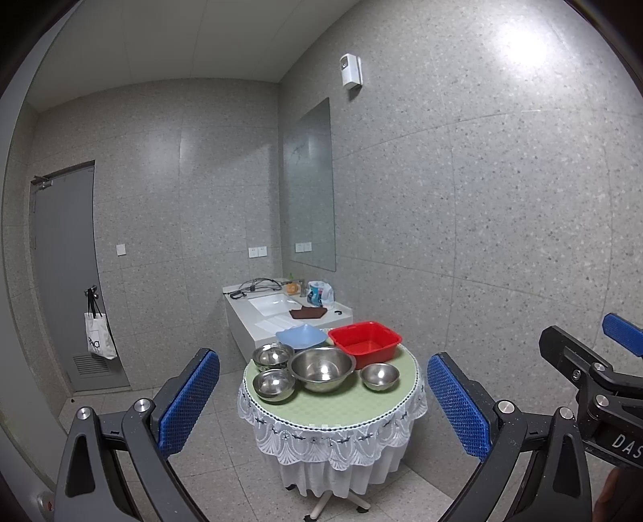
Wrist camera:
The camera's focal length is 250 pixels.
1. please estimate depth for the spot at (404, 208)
Close to 1.01m.
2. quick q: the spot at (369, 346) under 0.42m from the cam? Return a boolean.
False
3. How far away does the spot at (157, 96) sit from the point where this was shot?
Its depth is about 1.43m.
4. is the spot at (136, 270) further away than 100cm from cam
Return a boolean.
True
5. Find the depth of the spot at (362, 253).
Around 1.32m.
